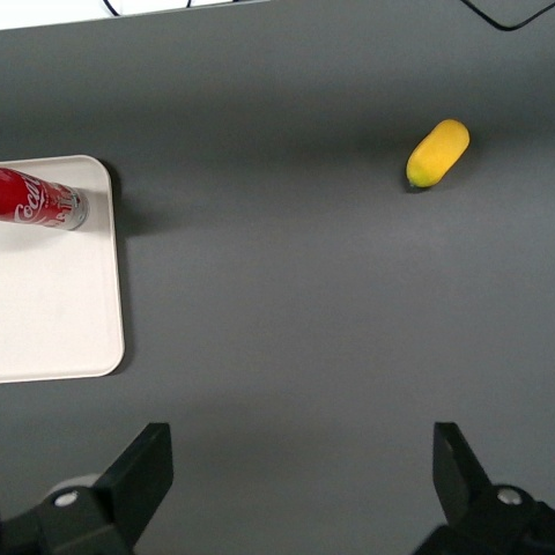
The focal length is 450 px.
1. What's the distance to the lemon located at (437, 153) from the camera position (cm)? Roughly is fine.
About 48 cm.
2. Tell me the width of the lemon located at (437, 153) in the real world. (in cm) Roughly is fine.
About 4 cm.
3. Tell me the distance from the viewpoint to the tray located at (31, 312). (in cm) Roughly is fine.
About 54 cm.
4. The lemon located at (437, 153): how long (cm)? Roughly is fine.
About 9 cm.
